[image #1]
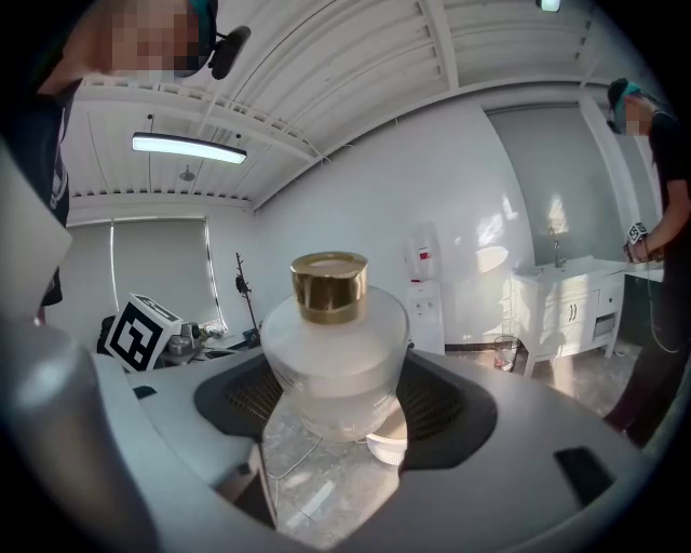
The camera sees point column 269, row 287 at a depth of three hundred twenty-two centimetres.
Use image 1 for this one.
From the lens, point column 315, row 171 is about two hundred twenty centimetres away.
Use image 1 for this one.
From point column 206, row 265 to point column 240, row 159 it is one hundred eighty-six centimetres.
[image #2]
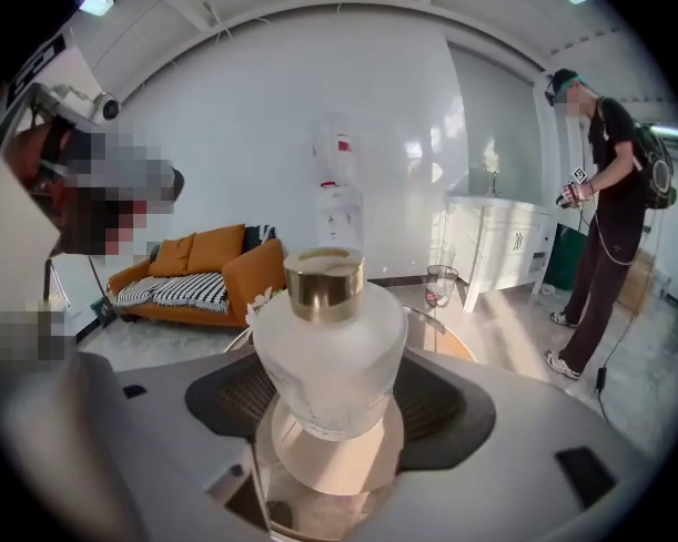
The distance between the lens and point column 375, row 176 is one hundred twelve centimetres.
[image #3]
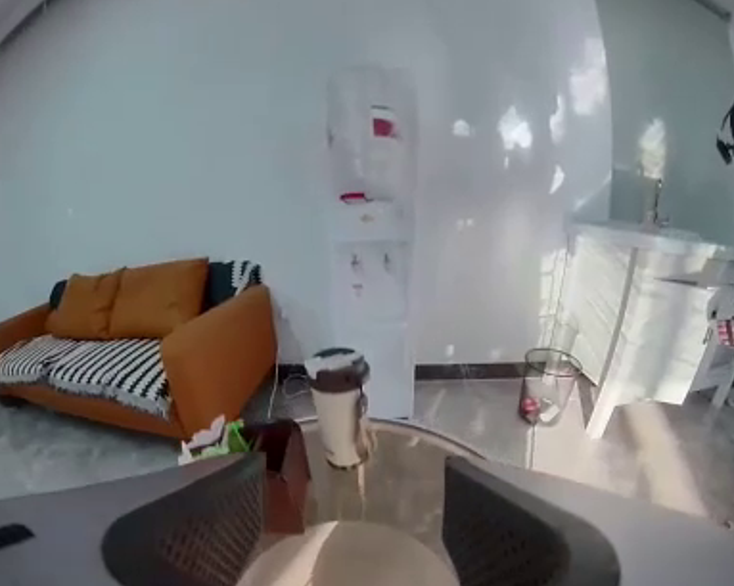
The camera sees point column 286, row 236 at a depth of one hundred twenty-four centimetres.
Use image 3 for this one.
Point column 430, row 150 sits one hundred twelve centimetres from the camera.
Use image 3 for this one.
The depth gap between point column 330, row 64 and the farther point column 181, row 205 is nineteen centimetres.
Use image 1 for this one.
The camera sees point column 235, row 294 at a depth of two hundred fifty-five centimetres.
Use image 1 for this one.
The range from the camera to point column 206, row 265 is two hundred twenty-five centimetres.
